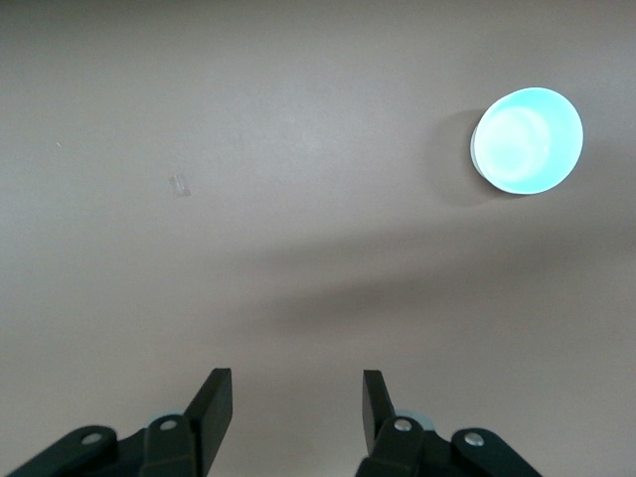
The light blue bowl at <527, 143> measures 0.126 metres across.
In this image, the depth of the light blue bowl at <527, 143> is roughly 0.488 metres.
